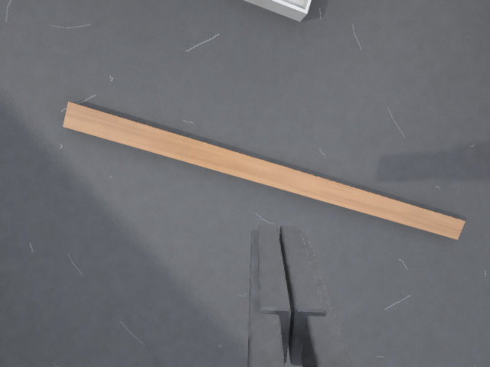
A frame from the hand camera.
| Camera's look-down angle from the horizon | 77 deg |
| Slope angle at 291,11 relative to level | 89 deg |
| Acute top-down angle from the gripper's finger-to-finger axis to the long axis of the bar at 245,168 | 16 deg |
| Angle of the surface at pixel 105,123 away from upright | 90 deg |
